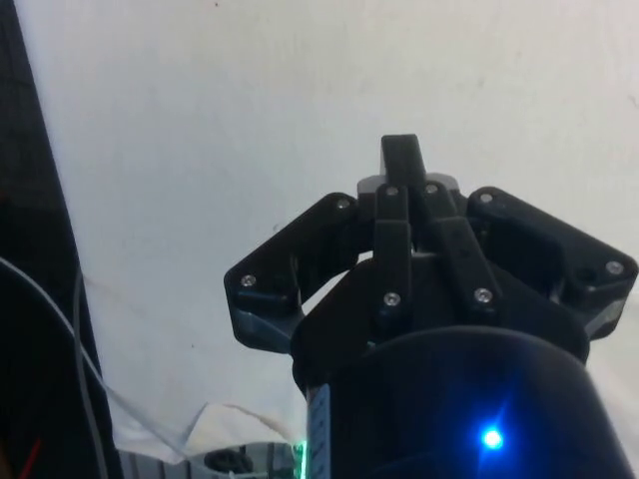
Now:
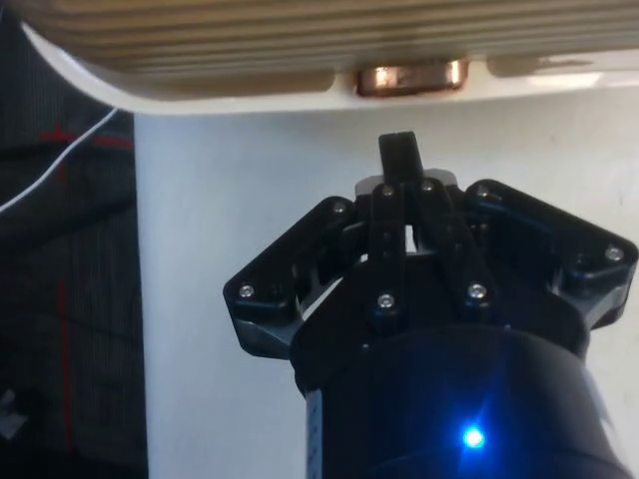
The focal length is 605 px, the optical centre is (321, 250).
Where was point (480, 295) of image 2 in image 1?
moved
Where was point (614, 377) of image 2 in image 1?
[413, 60]
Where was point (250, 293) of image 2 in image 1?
moved
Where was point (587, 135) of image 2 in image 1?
out of view
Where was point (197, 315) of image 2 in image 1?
[66, 25]
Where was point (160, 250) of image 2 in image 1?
out of view
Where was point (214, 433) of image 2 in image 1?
[102, 131]
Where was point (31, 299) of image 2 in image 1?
out of view
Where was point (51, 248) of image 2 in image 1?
out of view
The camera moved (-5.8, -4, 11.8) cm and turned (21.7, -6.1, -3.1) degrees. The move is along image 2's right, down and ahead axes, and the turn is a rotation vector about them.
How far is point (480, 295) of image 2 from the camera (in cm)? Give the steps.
In image 1: it moved, so can't triangulate
Depth by eye ≈ 13.7 cm
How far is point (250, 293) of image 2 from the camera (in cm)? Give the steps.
In image 1: it moved, so can't triangulate
Depth by eye ≈ 16.3 cm
